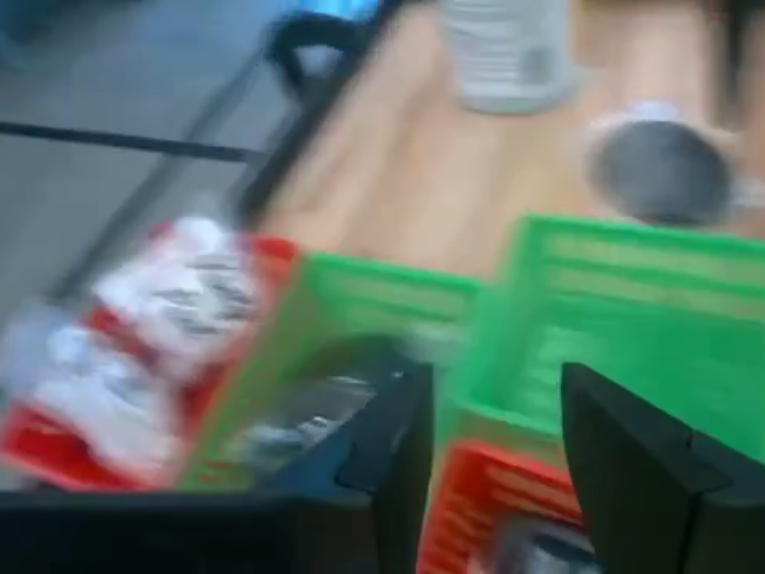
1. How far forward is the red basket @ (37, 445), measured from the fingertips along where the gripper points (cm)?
12.7
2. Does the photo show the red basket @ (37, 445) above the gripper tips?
No.
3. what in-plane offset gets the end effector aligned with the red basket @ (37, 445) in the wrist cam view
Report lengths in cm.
left 23.1 and down 11.2
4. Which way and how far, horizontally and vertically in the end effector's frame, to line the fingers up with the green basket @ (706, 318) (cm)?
right 12.4 and down 5.3
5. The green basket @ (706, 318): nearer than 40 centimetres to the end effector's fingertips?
Yes.
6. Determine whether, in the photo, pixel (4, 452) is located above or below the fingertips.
Below.
